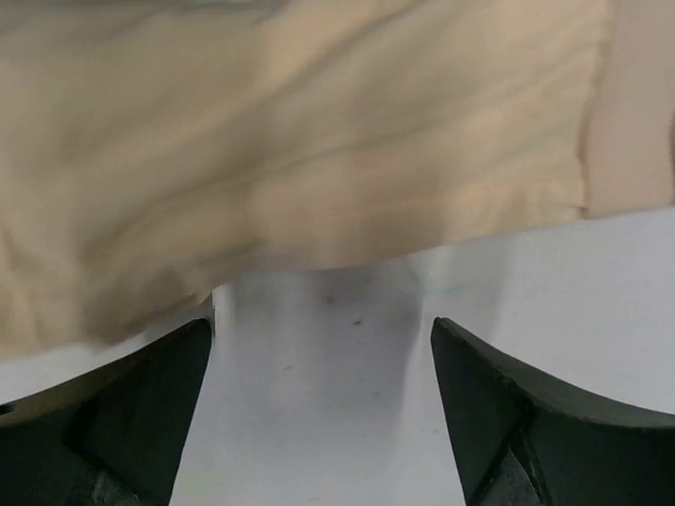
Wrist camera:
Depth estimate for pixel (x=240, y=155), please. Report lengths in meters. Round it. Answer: 0.13
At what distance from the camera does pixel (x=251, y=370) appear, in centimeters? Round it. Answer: 16
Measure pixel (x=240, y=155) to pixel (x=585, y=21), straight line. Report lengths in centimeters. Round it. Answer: 12
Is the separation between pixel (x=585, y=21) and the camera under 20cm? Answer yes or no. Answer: yes
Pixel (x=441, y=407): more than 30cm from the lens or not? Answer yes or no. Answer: no
